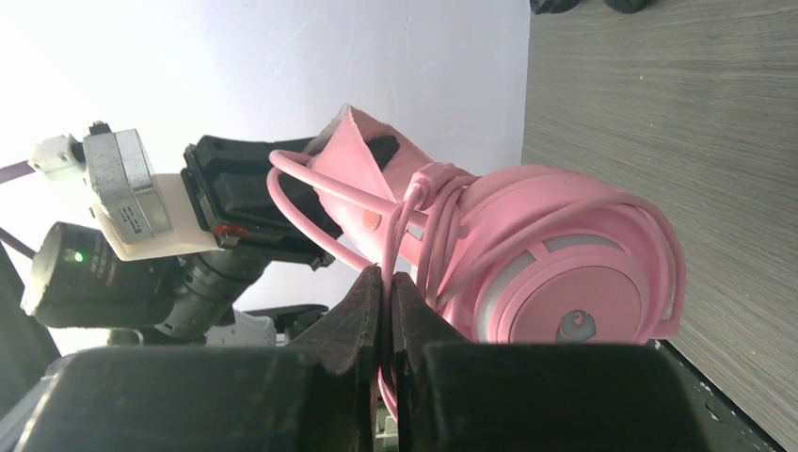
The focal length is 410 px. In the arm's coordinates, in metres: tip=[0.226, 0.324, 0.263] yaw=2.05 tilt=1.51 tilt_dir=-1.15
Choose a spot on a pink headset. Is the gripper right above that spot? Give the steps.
Pink headset: pixel (544, 256)
Where the gripper would land: (486, 274)
Error right in the image: about -0.001 m
Error up in the image: about 0.007 m
Image right, in the arm's axes = (cos(yaw), sin(yaw)) = (cos(2.05), sin(2.05)) = (-0.461, 0.887)
Image up, in the arm's axes = (-sin(yaw), cos(yaw)) = (-0.887, -0.461)
Move = error right * image right + error up * image up = -0.001 * (-0.461, 0.887) + 0.007 * (-0.887, -0.461) = (-0.006, -0.004) m
Target = tip + move = (0.226, 0.324) + (-0.006, -0.004) = (0.220, 0.320) m
Distance to move = sqrt((-0.006)^2 + (-0.004)^2) = 0.007 m
Lined up (within 0.02 m)? 0.007 < 0.02, so yes
